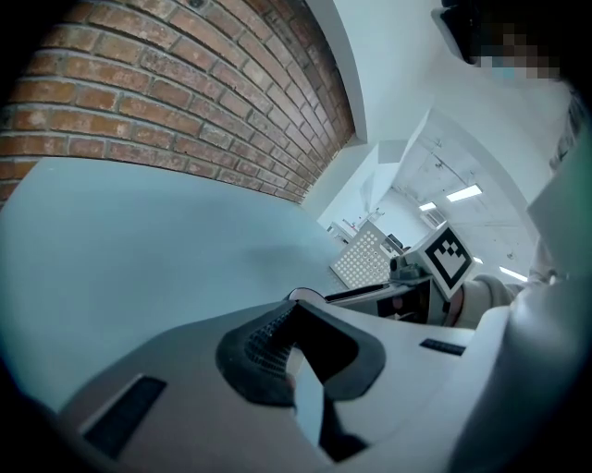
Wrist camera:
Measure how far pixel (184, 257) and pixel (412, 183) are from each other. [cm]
Approx. 566.1 cm
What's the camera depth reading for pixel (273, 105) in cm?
Approx. 40.4 cm
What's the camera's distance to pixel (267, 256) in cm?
Approx. 34.1 cm
